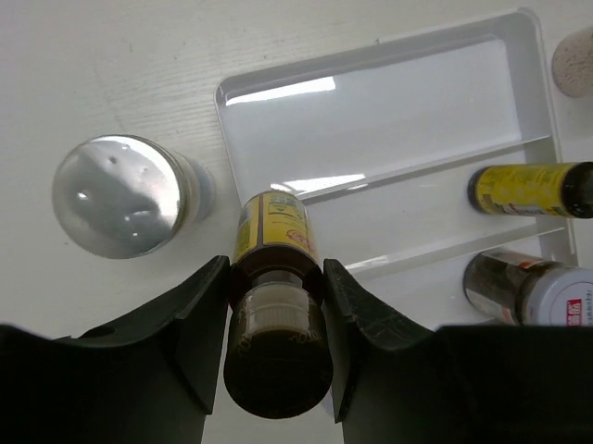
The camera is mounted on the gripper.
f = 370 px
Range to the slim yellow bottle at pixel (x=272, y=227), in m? Seen from the camera, the slim yellow bottle at pixel (x=272, y=227) lies at a depth of 0.150 m.
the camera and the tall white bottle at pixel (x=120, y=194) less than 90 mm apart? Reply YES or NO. NO
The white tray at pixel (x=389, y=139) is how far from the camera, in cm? The white tray at pixel (x=389, y=139) has a depth from the camera of 32.0 cm.
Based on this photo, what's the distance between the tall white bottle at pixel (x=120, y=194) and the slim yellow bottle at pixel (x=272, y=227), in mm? The real-world distance between the tall white bottle at pixel (x=120, y=194) and the slim yellow bottle at pixel (x=272, y=227) is approximately 71 mm.
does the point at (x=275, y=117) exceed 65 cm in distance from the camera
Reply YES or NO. NO
